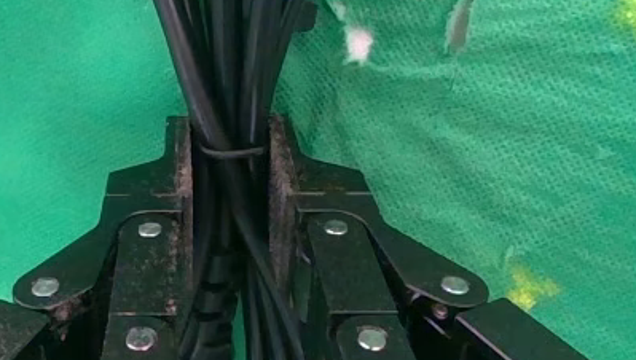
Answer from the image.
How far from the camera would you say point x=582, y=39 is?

16.3 centimeters

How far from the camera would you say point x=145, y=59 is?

16.7 centimeters

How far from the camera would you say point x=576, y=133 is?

16.8 centimeters

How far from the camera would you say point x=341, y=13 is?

16.6 centimeters

